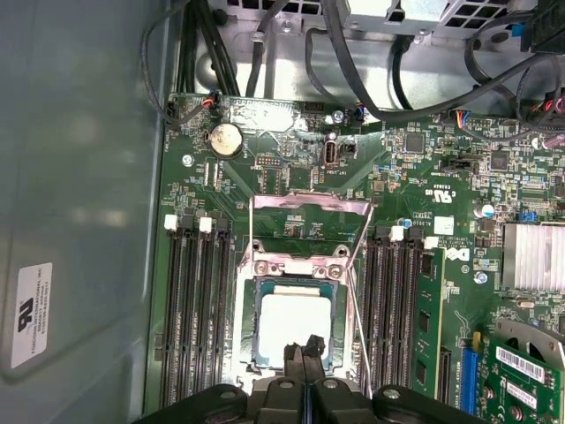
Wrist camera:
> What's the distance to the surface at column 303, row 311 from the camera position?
Roughly 21.6 centimeters.
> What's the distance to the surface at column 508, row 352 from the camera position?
Roughly 19.1 centimeters.
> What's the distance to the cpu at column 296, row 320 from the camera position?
Roughly 21.6 centimeters.
